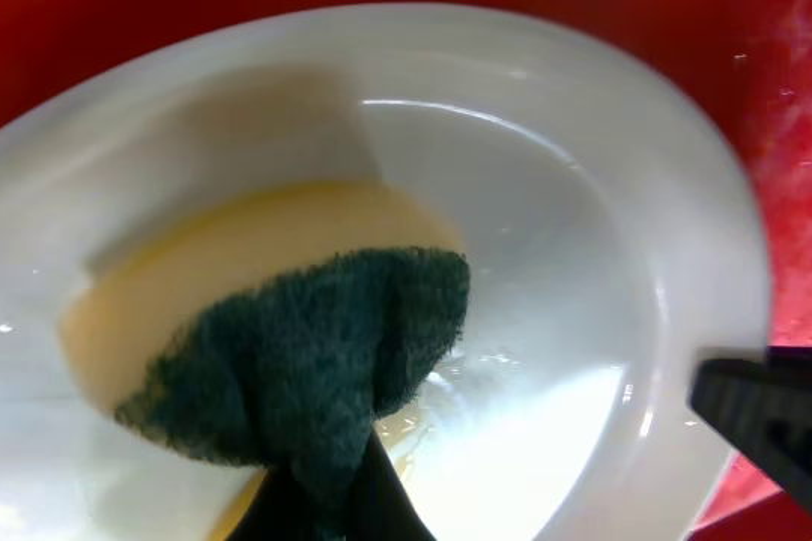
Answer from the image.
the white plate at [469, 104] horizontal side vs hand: right
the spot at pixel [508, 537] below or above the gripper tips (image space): below
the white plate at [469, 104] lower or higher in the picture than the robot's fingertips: higher
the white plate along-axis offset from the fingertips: 0.6 inches
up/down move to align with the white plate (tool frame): up by 2.4 inches
